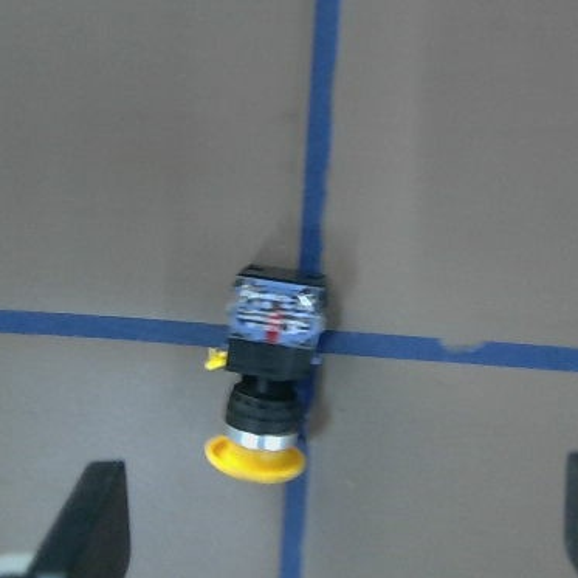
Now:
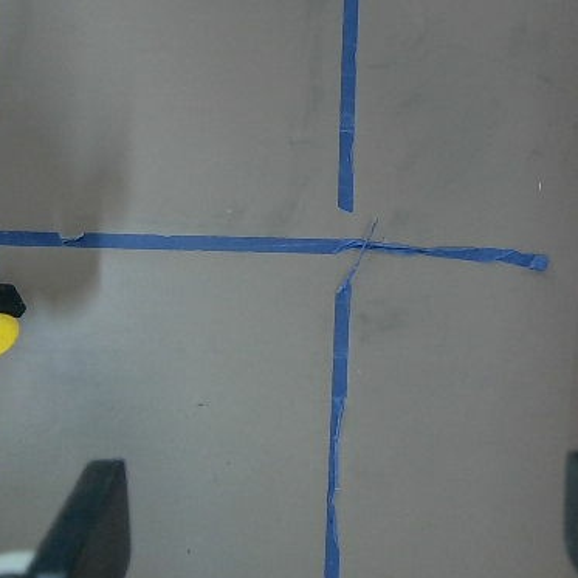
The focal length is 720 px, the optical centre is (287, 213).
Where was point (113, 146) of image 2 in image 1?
[544, 197]
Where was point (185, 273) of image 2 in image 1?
out of view
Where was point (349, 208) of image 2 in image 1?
out of view
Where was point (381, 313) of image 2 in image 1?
out of view
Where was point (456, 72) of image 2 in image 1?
out of view
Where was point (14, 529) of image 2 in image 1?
out of view
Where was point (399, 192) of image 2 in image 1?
out of view
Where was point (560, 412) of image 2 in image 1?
out of view
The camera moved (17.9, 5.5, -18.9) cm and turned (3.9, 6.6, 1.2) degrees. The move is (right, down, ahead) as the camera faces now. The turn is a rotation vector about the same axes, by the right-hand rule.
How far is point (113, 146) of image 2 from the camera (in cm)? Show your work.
Match in image 1: (544, 197)
Lens distortion: small
With the camera's turn undone = (544, 197) rotated by (-3.9, -6.6, -1.2) degrees = (454, 241)
Shift in x = 454 - 113 = 341 px
Pixels from centre = 454 - 287 = 167 px
Depth = (focal length * move right - pixels from centre * move ahead) / shift = (720 * 17.9 - 167 * (-18.9)) / 341 = (12888 - (-3156.3)) / 341 = 16044.3 / 341 = 47.1 cm
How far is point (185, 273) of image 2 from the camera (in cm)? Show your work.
Match in image 1: out of view, so can't triangulate
Estimated depth ≈ 47.5 cm
